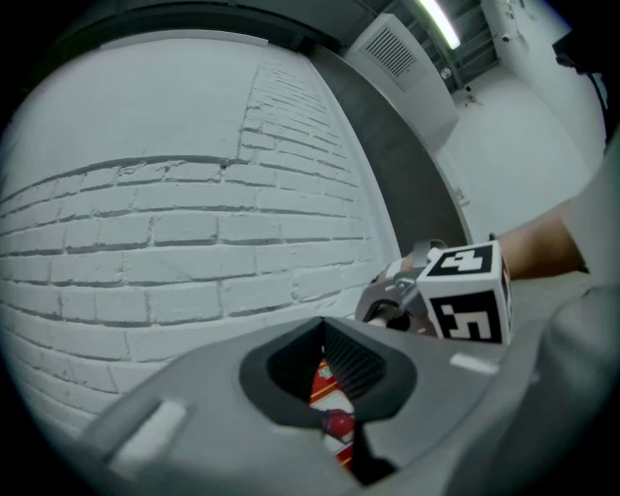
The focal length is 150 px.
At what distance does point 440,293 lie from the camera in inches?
3.36

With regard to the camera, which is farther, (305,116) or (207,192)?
(305,116)

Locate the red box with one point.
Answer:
[327,387]

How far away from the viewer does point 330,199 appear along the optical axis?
388mm

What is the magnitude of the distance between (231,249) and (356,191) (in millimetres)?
414

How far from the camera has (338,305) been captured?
1.012ft

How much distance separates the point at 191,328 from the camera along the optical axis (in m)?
0.167

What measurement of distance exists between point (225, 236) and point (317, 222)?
0.660 ft

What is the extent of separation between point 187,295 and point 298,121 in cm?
60.2

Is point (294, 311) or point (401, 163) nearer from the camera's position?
point (294, 311)

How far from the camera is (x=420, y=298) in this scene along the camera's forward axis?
10.4 centimetres

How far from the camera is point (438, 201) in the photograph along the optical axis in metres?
0.327

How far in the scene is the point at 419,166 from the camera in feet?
1.177

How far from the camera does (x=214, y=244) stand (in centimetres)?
22.1

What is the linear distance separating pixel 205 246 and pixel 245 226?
0.079 m

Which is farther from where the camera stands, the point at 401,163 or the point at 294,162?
the point at 401,163

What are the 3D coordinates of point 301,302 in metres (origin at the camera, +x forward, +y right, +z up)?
(0.270, -0.025, -0.110)

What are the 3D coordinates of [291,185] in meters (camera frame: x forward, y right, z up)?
(0.335, -0.057, 0.146)
